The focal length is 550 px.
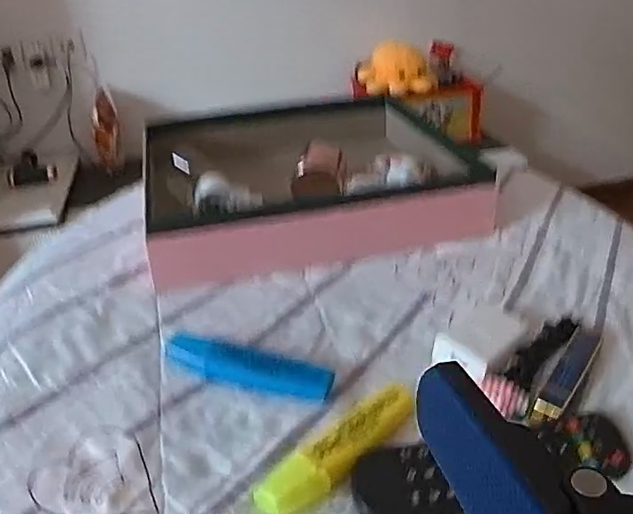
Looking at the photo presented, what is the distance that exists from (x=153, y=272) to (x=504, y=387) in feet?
0.82

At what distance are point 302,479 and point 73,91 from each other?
4.451 feet

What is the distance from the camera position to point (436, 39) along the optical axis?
153.6 centimetres

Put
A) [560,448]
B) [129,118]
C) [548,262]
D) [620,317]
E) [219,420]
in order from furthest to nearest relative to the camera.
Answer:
[129,118]
[548,262]
[620,317]
[219,420]
[560,448]

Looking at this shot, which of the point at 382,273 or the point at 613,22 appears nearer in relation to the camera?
the point at 382,273

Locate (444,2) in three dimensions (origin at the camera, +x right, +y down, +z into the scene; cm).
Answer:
(42.0, -74.1, 148.7)

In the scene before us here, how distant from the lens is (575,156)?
1908 millimetres

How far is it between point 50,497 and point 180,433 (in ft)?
0.25

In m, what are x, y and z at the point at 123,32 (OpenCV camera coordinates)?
(-0.489, -0.592, 1.278)

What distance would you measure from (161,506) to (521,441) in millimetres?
201

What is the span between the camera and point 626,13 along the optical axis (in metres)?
1.68

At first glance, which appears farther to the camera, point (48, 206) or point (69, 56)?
point (69, 56)

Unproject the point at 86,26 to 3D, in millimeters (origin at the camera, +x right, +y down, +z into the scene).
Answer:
(-583, -604, 1241)

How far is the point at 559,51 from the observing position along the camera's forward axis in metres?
1.68

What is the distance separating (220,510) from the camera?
234mm

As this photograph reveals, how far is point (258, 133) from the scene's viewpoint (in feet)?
1.93

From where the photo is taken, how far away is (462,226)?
0.44 m

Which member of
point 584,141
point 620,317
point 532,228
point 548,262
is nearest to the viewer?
point 620,317

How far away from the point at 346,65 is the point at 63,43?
79.4 cm

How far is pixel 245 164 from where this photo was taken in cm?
57.7

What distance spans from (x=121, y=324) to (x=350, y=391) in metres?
0.16

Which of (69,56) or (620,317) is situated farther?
(69,56)

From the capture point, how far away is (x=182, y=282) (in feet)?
1.28
